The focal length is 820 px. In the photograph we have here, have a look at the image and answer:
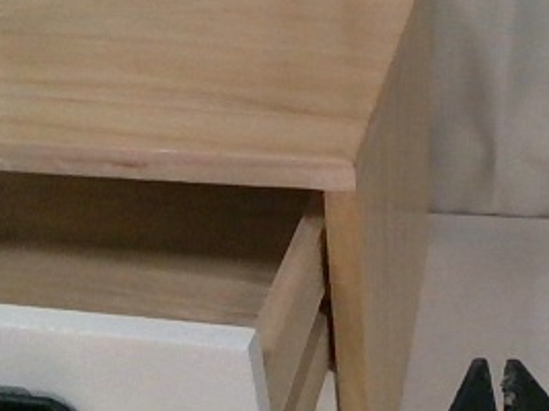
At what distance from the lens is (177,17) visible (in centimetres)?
42.4

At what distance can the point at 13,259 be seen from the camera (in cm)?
39.2

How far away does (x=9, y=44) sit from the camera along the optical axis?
402mm

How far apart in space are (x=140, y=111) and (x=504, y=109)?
323 mm

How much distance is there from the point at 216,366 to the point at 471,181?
42.3 centimetres

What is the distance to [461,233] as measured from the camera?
61.5cm

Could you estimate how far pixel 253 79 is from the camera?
342 mm

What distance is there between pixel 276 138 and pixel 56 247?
0.495ft

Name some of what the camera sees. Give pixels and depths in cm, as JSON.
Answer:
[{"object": "drawer", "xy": [163, 409], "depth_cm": 23.7}]

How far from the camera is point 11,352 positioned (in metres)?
0.242

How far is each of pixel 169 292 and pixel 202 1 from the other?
0.557 feet

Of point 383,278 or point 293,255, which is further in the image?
point 383,278

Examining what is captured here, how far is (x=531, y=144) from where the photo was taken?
58.1 centimetres

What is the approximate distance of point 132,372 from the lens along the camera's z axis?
233 millimetres

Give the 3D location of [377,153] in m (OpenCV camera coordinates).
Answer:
(0.041, -0.021, 0.324)

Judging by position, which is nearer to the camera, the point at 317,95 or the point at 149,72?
the point at 317,95

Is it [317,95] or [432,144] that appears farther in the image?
[432,144]

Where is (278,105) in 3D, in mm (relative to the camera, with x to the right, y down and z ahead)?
(2, -38, 318)
